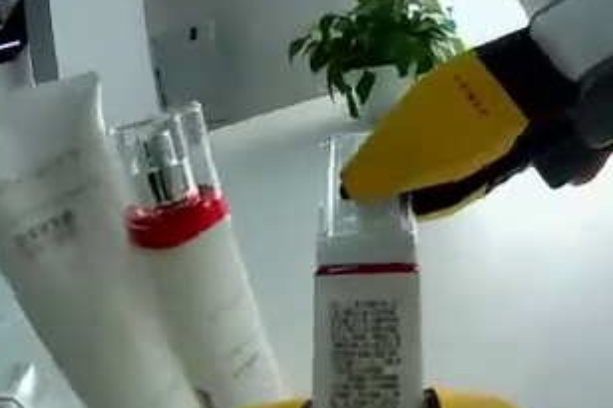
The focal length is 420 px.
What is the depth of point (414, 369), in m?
0.10
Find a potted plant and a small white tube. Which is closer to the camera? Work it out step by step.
Potted plant: at (391, 38), depth ≈ 82.1 cm
Small white tube: at (369, 373), depth ≈ 9.7 cm
Comparison: 9.7 < 82.1
Answer: small white tube
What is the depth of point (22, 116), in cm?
9.6
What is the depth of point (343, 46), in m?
0.87
